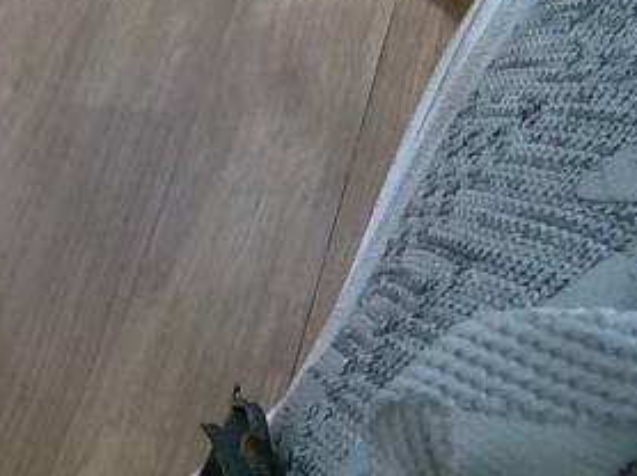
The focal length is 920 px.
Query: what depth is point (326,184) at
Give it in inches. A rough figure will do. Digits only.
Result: 25
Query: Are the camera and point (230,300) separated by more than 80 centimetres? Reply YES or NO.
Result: NO
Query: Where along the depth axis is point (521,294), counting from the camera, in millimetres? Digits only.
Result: 81
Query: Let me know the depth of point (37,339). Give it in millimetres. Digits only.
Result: 604
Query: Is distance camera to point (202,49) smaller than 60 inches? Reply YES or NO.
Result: YES
